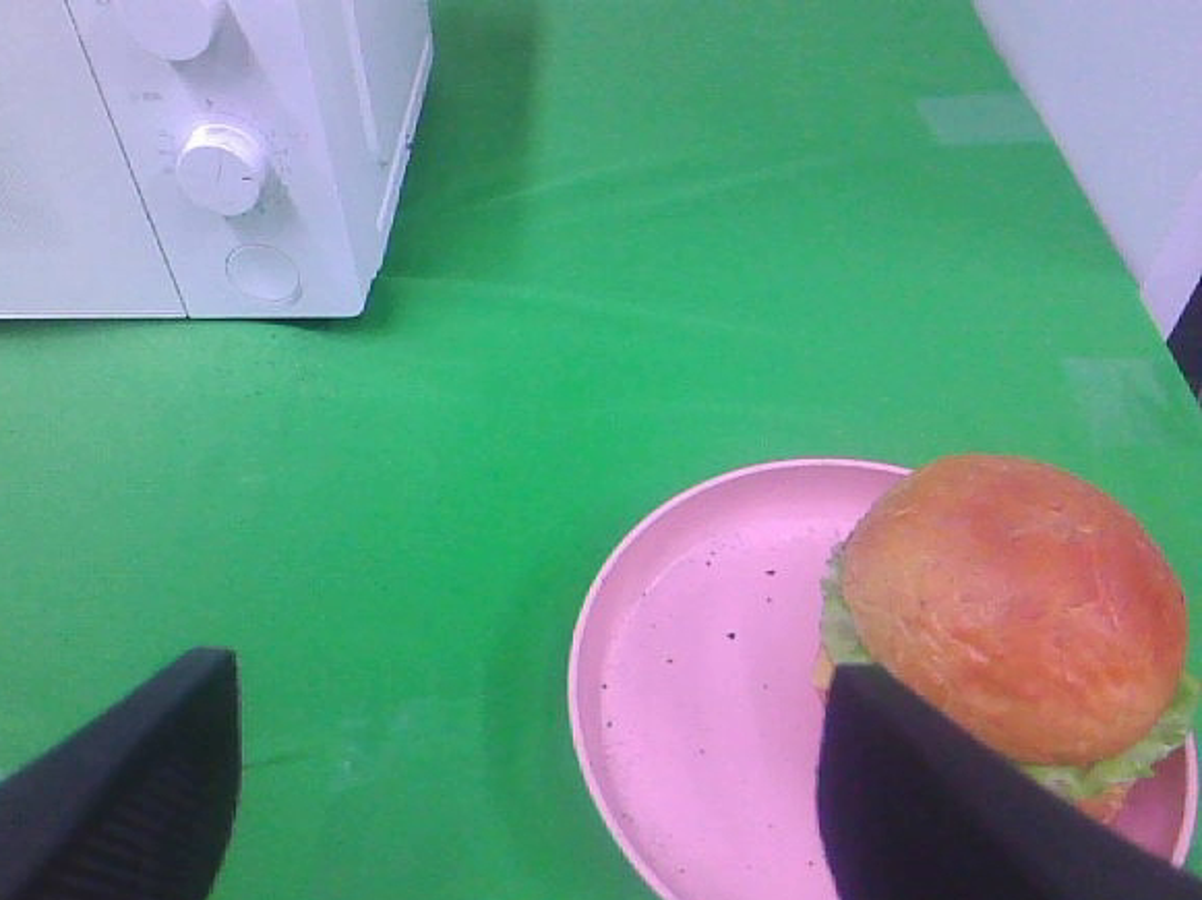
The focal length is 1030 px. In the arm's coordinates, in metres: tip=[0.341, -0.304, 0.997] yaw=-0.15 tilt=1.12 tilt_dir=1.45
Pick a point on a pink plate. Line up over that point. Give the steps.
Pink plate: at (706, 704)
Going straight down, the gripper lands: below the image
Gap right in the image ≈ 0.053 m
Gap up in the image ≈ 0.136 m
Image right, in the arm's axes = (cos(yaw), sin(yaw)) = (cos(-0.15), sin(-0.15)) = (0.989, -0.149)
Image up, in the arm's axes = (-sin(yaw), cos(yaw)) = (0.149, 0.989)
Move = gap right × image right + gap up × image up = 0.053 × (0.989, -0.149) + 0.136 × (0.149, 0.989) = (0.073, 0.127) m
Target = tip + move = (0.341, -0.304) + (0.073, 0.127) = (0.414, -0.177) m
Distance to move = √(0.073² + 0.127²) = 0.146 m
Lined up already (within 0.02 m)? 0.146 ≥ 0.02, so no
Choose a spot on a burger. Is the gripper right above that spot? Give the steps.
Burger: at (1012, 611)
Going straight down, the gripper lands: below the image
Gap right in the image ≈ 0.135 m
Gap up in the image ≈ 0.117 m
Image right, in the arm's axes = (cos(yaw), sin(yaw)) = (cos(-0.15), sin(-0.15)) = (0.989, -0.149)
Image up, in the arm's axes = (-sin(yaw), cos(yaw)) = (0.149, 0.989)
Move = gap right × image right + gap up × image up = 0.135 × (0.989, -0.149) + 0.117 × (0.149, 0.989) = (0.151, 0.096) m
Target = tip + move = (0.341, -0.304) + (0.151, 0.096) = (0.492, -0.208) m
Distance to move = √(0.151² + 0.096²) = 0.179 m
Lined up (within 0.02 m)? 0.179 ≥ 0.02, so no
